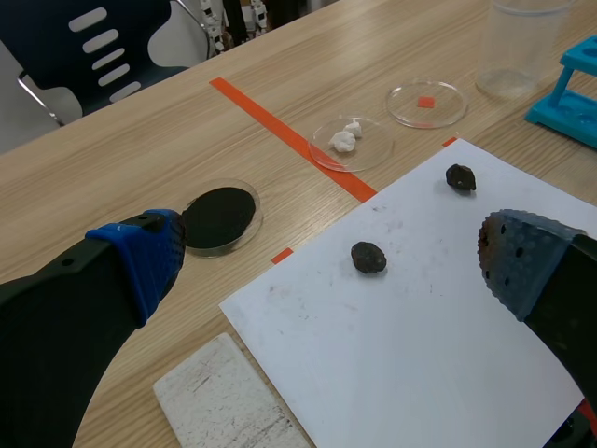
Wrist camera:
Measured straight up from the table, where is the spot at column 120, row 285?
192 millimetres
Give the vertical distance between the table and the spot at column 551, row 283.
182 millimetres
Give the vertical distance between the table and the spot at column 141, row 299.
184 millimetres
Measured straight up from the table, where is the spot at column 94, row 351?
191 millimetres
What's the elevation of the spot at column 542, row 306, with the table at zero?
176 millimetres
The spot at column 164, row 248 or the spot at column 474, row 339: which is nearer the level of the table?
The spot at column 474, row 339
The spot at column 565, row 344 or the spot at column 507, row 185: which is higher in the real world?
The spot at column 565, row 344
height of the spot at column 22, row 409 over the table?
203 millimetres
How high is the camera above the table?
262 millimetres
